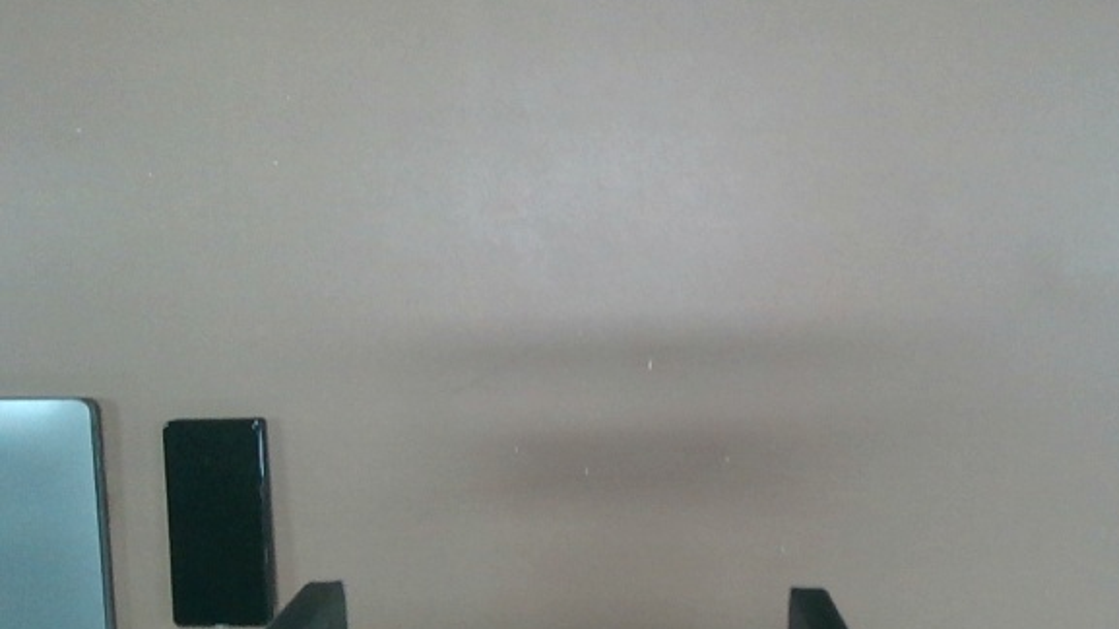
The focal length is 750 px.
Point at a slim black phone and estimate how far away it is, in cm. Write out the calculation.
Location: (218, 478)
Edge pixels: (214, 420), (225, 623)
Size in the image = sqrt((225 - 214)^2 + (623 - 420)^2) = 203 px
Real size ≈ 15.5 cm
Depth = focal length * real size / size in the image = 750 * 15.5 / 203 = 57.3 cm
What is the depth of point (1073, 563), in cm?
58.7
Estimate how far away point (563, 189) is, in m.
0.545
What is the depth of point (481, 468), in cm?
56.2
